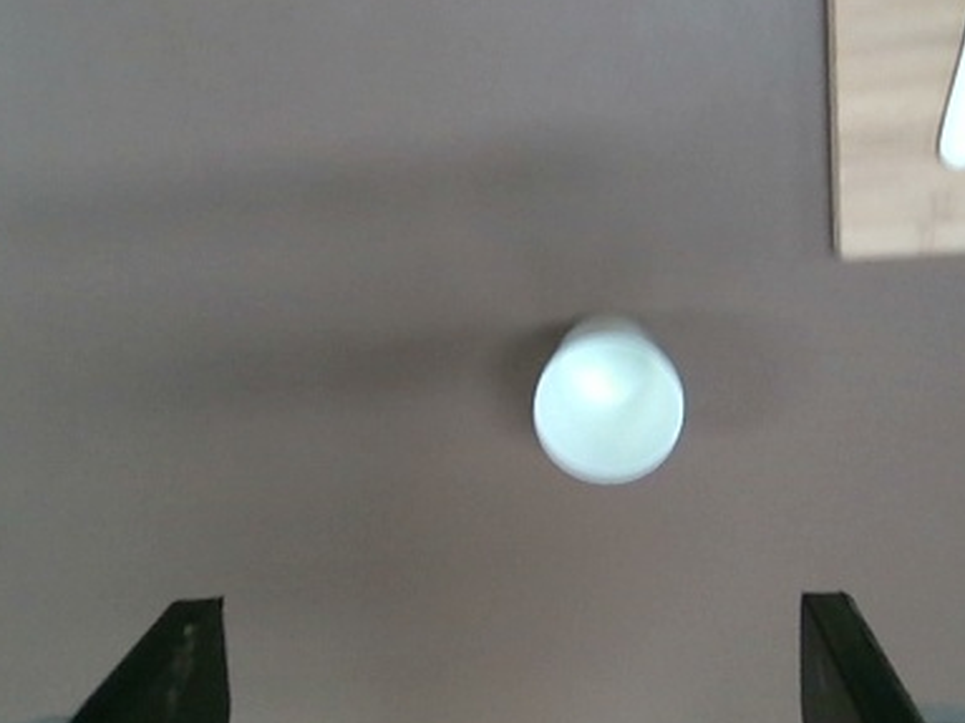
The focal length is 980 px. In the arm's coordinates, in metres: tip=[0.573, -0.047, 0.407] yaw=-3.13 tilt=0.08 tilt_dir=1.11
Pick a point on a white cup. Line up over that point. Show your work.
White cup: at (608, 401)
Spot straight below the gripper: (576, 227)
Gap right in the image ≈ 0.018 m
Gap up in the image ≈ -0.091 m
Image right, in the arm's axes = (cos(yaw), sin(yaw)) = (cos(-3.13), sin(-3.13)) = (-1.000, -0.012)
Image up, in the arm's axes = (-sin(yaw), cos(yaw)) = (0.012, -1.000)
Move = gap right × image right + gap up × image up = 0.018 × (-1.000, -0.012) + (-0.091) × (0.012, -1.000) = (-0.019, 0.091) m
Target = tip + move = (0.573, -0.047) + (-0.019, 0.091) = (0.554, 0.044) m
Length of the move = √((-0.019)² + 0.091²) = 0.093 m
Lined up before moving (within 0.02 m)? 0.093 ≥ 0.02, so no
